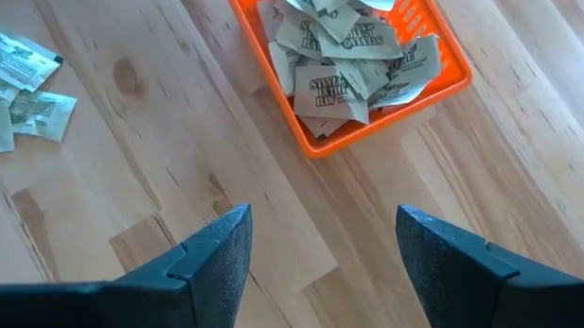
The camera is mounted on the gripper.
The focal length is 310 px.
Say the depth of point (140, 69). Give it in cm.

23.7 centimetres, roughly.

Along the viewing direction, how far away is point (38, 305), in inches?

About 1.4 inches from the camera.

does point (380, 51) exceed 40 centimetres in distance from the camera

no

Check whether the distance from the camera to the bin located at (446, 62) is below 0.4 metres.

yes

